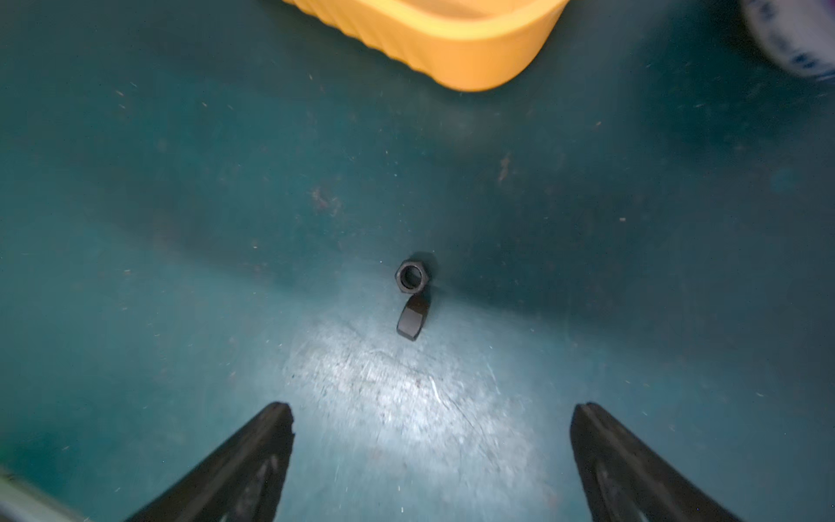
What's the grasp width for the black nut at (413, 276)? ~2.0 cm
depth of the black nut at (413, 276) ~17.5 cm
